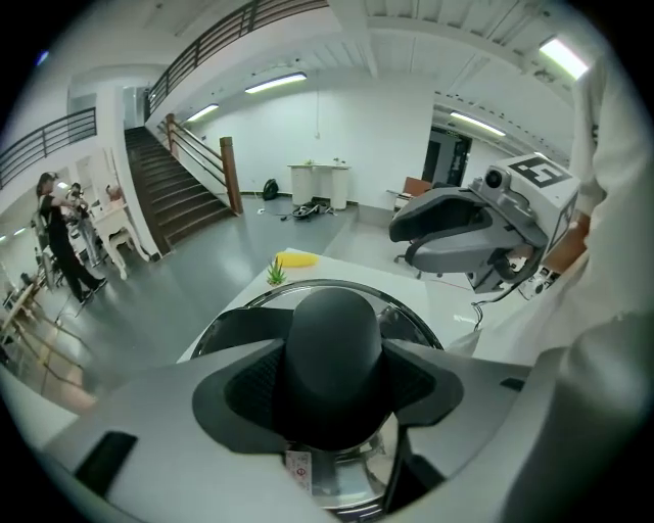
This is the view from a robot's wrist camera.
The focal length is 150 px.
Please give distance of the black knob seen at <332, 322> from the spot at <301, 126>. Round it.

around 3.5 meters

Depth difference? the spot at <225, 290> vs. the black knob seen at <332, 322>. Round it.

around 1.0 meters

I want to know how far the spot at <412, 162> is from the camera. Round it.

around 2.2 meters

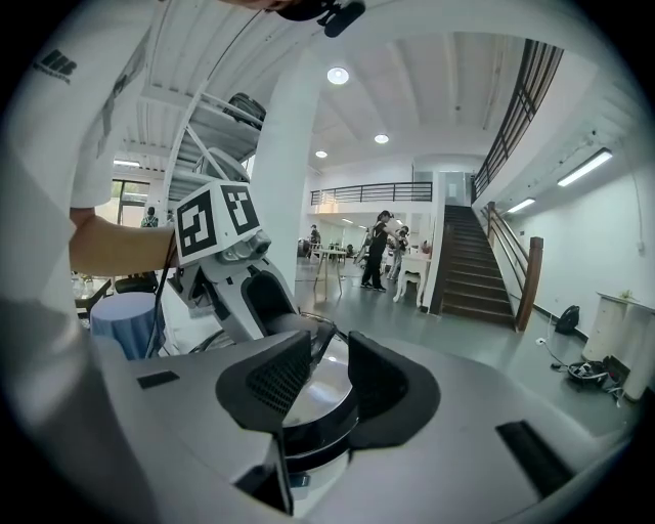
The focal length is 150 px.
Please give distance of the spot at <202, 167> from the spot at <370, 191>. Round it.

around 6.7 meters

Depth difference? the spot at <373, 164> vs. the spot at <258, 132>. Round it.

around 5.5 meters

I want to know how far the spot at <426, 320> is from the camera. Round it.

around 1.8 meters

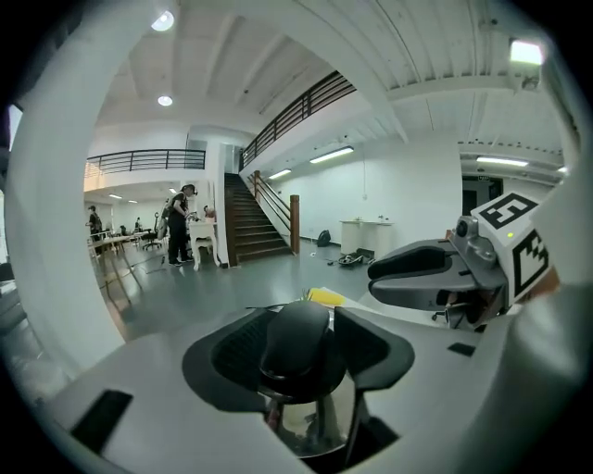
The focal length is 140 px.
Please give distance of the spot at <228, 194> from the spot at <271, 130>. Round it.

around 3.1 meters

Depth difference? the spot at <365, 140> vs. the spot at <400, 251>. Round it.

around 2.4 meters

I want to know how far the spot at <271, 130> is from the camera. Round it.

around 3.7 meters

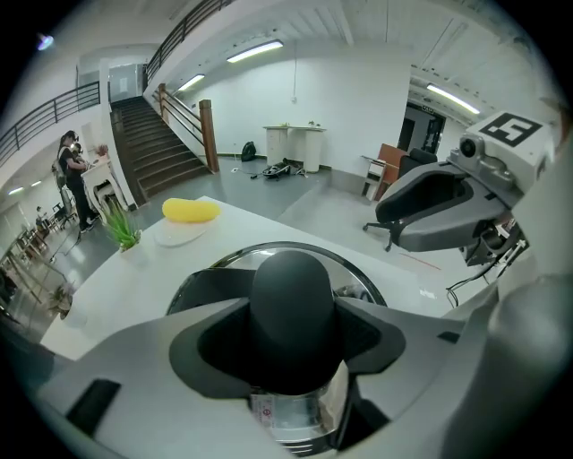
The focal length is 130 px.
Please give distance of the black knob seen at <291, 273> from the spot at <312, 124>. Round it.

around 2.8 meters

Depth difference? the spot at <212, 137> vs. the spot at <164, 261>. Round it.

around 1.7 meters

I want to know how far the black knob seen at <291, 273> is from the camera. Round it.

around 0.1 meters

